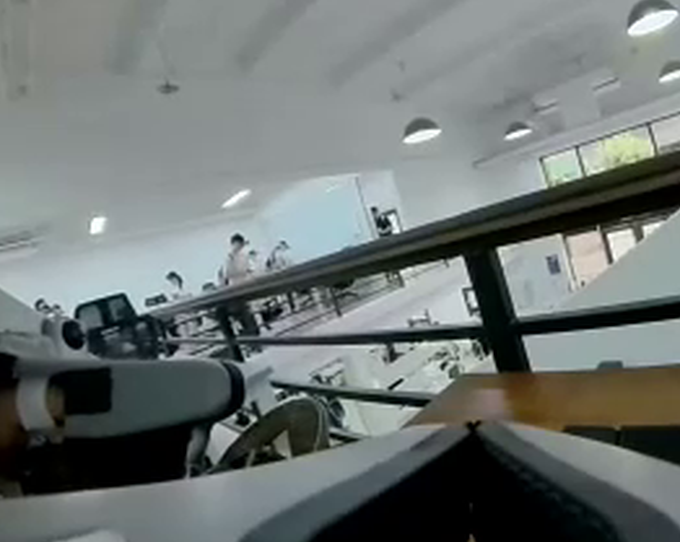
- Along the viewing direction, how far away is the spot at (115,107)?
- Around 538 centimeters.
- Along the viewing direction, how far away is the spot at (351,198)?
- Around 645 centimeters.
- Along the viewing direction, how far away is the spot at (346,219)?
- Around 645 centimeters.
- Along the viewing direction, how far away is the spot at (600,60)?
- Around 474 centimeters.
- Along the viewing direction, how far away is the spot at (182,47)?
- Around 475 centimeters.
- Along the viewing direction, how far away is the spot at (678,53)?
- Around 395 centimeters.
